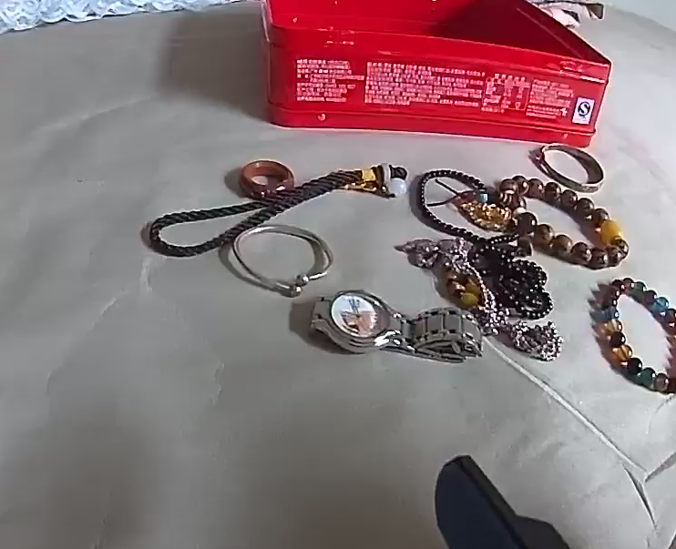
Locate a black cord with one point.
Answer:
(249, 214)

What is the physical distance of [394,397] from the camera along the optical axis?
0.207 m

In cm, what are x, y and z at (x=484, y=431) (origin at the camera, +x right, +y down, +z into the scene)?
(5.7, 5.7, 20.0)

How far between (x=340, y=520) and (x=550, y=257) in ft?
0.600

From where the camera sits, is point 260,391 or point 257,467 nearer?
point 257,467

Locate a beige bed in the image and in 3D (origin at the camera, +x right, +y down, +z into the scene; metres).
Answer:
(21, 278), at (-0.146, 0.000, 0.230)

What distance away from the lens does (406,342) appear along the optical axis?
0.226 metres

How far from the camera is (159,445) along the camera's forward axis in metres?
0.179

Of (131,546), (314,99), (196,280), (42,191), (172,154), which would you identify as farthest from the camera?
(314,99)

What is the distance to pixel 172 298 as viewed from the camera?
0.231 meters

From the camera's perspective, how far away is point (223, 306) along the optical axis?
232 millimetres

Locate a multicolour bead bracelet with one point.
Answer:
(645, 337)

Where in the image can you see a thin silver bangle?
[276,257]

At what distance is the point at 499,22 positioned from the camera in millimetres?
521

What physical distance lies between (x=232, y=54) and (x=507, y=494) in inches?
16.27

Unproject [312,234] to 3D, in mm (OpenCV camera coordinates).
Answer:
(-12, -20, 274)

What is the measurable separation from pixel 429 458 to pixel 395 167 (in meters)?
0.169

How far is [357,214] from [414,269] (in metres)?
0.047

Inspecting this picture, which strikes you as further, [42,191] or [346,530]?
[42,191]

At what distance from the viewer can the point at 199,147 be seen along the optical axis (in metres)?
0.328

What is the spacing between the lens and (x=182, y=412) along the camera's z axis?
0.625 ft

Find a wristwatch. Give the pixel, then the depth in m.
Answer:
[394, 323], 0.231 m
